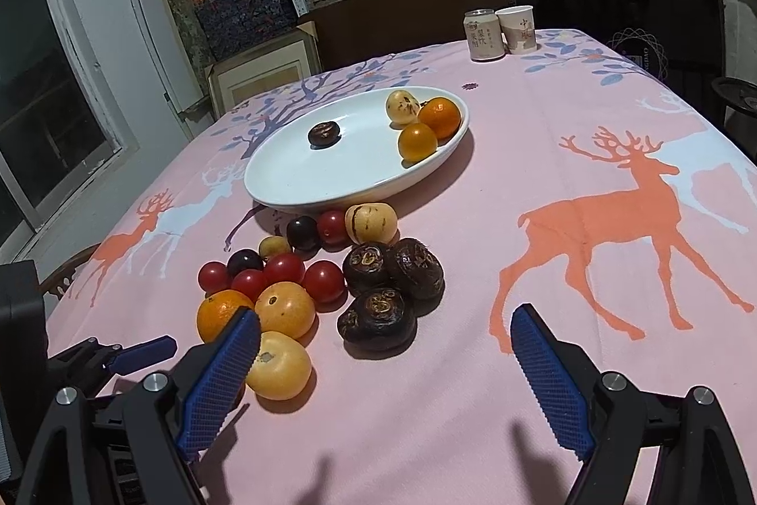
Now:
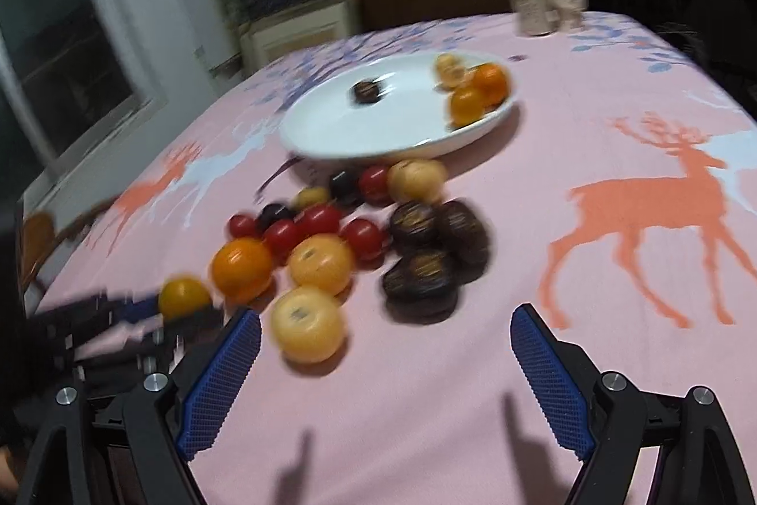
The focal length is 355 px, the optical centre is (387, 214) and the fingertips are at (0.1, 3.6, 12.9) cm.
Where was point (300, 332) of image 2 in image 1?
[268, 373]
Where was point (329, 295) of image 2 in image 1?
[292, 338]
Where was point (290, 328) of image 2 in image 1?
[259, 371]
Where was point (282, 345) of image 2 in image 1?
[254, 386]
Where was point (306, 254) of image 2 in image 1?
[272, 300]
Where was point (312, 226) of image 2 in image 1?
[276, 271]
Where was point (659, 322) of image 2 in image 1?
[612, 336]
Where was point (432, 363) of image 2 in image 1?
[392, 393]
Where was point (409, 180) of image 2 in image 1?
[362, 223]
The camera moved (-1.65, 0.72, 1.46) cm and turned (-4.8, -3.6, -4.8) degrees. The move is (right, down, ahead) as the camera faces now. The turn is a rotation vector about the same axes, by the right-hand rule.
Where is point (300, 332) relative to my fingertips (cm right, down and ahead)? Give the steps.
In image 1: (268, 373)
Lens distortion: too large to triangulate
Estimated depth: about 17.2 cm
Right of the camera: about -4.5 cm
Down from the camera: about 6.1 cm
From the fingertips = (right, down, depth) - fingertips = (-4.5, 6.1, 17.2) - (0.1, 3.6, 12.9) = (-4.6, 2.5, 4.3) cm
Between the fingers? no
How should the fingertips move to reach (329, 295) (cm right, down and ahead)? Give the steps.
In image 1: (292, 338)
Lens distortion: too large to triangulate
Estimated depth: about 20.8 cm
Right of the camera = (x - centre x) * depth / focal length = (329 - 387) * 20.8 / 355 = -3.4 cm
Down from the camera = (y - centre y) * depth / focal length = (295 - 214) * 20.8 / 355 = 4.7 cm
From the fingertips = (right, down, depth) - fingertips = (-3.4, 4.7, 20.8) - (0.1, 3.6, 12.9) = (-3.5, 1.1, 7.9) cm
Between the fingers? no
